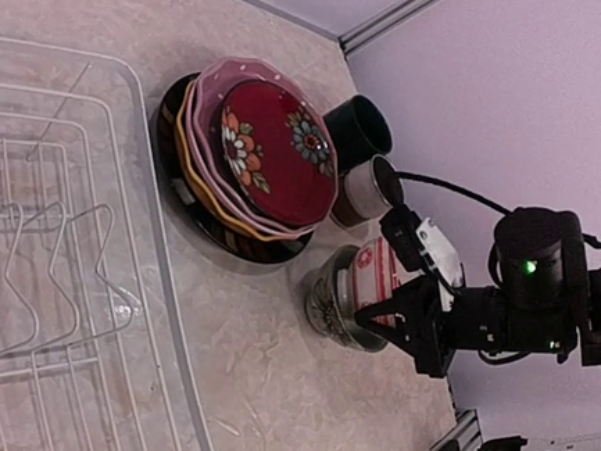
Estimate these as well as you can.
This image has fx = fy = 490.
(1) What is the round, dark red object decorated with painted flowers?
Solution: A plate
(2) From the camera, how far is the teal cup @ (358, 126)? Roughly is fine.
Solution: 61 centimeters
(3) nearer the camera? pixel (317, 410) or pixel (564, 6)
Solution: Pixel (317, 410)
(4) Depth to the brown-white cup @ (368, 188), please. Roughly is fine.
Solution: 60 centimeters
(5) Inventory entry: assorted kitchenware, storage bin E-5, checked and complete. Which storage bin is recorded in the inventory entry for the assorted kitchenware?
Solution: E-5
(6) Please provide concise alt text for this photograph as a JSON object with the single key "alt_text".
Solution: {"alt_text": "A black robotic gripper beside a red and white patterned cup, with stacked plates, other cups and a white wire rack on a pale countertop."}
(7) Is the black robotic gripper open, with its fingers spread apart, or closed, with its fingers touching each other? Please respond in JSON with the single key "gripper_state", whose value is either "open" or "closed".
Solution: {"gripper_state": "open"}
